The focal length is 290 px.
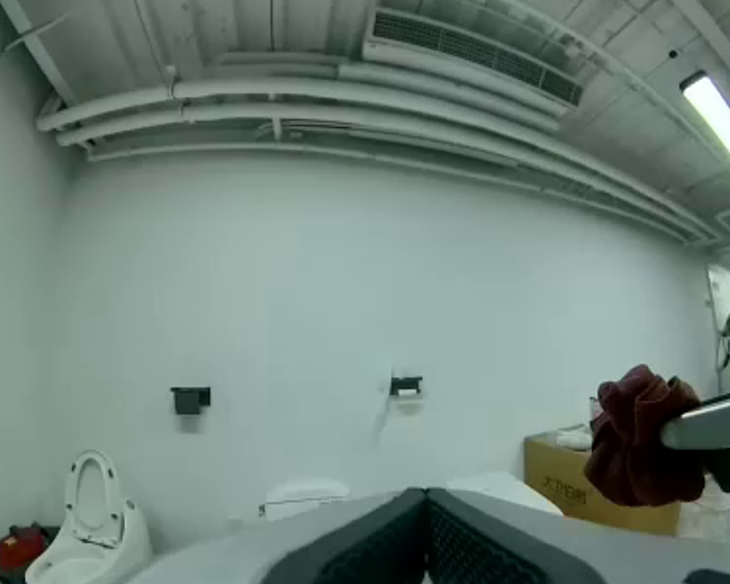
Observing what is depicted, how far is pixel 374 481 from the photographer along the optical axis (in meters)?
1.429

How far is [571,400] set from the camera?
1.700m

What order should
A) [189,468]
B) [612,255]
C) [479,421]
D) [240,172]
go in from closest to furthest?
1. [189,468]
2. [479,421]
3. [240,172]
4. [612,255]

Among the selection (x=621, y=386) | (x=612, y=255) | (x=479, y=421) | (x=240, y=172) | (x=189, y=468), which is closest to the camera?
(x=621, y=386)

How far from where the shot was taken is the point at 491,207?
6.659ft

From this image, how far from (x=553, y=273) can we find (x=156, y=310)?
2.625 metres

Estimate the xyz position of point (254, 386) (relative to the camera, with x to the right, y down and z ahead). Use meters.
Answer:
(-0.602, 0.482, 1.504)

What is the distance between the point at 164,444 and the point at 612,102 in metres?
3.550

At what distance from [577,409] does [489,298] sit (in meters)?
1.100

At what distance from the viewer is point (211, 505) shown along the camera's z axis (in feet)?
4.233

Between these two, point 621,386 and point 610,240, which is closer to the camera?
point 621,386

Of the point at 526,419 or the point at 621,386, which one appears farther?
the point at 526,419

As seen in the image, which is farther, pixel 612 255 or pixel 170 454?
pixel 612 255

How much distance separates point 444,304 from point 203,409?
4.921 ft

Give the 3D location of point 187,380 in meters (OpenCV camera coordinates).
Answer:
(-0.966, 0.437, 1.466)

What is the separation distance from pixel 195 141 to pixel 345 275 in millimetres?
1340

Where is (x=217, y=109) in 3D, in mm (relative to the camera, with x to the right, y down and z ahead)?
(-848, -1030, 1539)

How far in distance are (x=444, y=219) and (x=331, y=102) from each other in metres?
0.997

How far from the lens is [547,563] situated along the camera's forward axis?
37 millimetres

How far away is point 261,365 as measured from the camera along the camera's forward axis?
1539 millimetres

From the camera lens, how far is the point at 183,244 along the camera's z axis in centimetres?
165.9

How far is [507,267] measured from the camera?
1906 mm

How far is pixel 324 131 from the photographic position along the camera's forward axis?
1.875m
